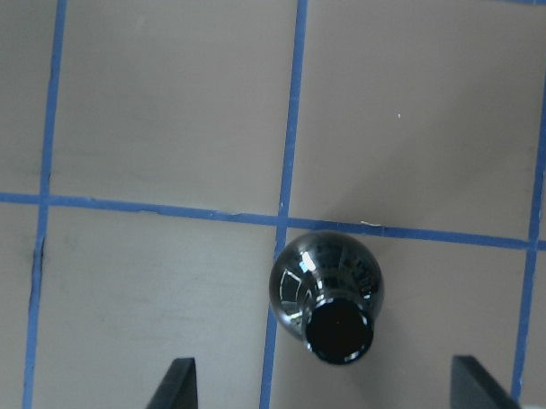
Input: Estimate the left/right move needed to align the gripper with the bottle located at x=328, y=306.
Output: right: 1.2cm
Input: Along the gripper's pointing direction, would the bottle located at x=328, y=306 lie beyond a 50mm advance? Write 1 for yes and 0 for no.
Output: 1
